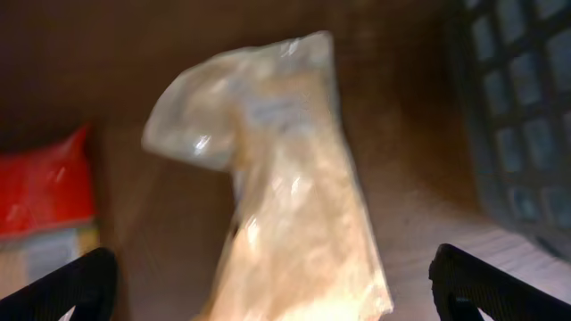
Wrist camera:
Estimate the real-world distance between the spot at (550, 125) and the spot at (271, 168).
=> 13.9 cm.
How far are the spot at (331, 121) and the spot at (279, 198) from each other?
=> 7.3 cm.
Which object has the greater depth, the spot at (331, 121) or the spot at (279, 198)?
=> The spot at (331, 121).
I'd like the distance from the camera to the spot at (271, 168).
=> 15.5 cm.
